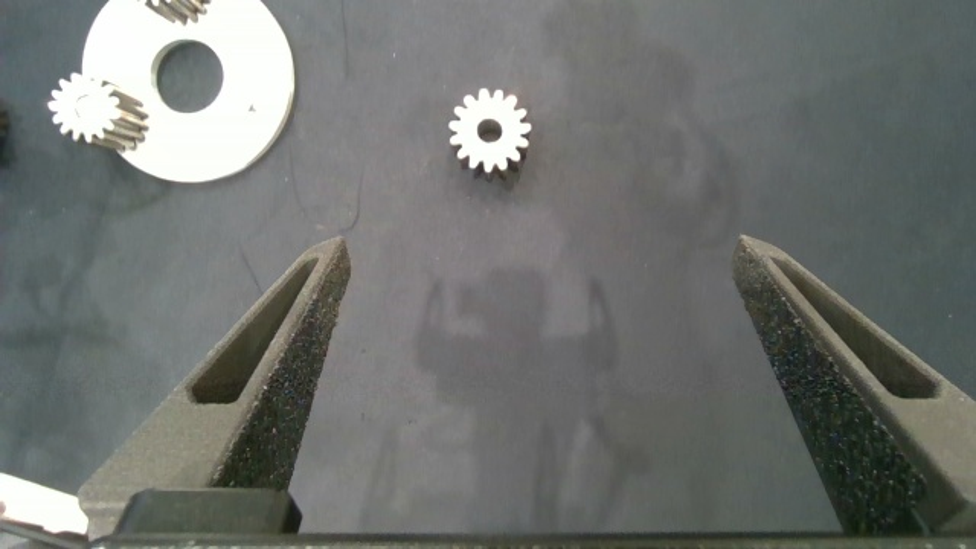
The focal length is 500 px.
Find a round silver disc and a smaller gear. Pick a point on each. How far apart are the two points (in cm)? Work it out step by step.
Round silver disc: pixel (205, 144), depth ≈ 32.6 cm
Smaller gear: pixel (490, 128), depth ≈ 31.3 cm
Gap in the image plane ≈ 18.9 cm
Depth gap = 32.6 − 31.3 = 1.3 cm
Total distance = √(gap in the image plane² + depth gap²) = √(18.9² + 1.3²) = 18.9 cm
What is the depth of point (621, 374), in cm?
33.1
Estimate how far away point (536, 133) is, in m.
0.329
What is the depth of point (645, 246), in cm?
32.9
